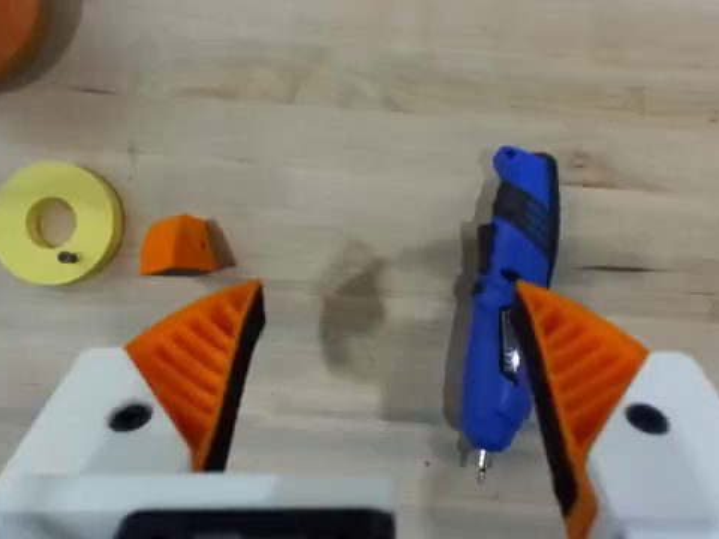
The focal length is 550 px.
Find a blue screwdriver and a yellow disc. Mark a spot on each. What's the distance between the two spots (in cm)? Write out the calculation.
Blue screwdriver: pixel (519, 238), depth ≈ 36.7 cm
Yellow disc: pixel (48, 181), depth ≈ 39.1 cm
Offset across the image ≈ 33.2 cm
Depth offset = 39.1 - 36.7 = 2.4 cm
Distance = √(offset across the image² + depth offset²) = √(33.2² + 2.4²) = 33.3 cm
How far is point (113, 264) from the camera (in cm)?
40.4
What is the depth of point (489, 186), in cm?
40.6
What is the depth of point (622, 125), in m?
0.408
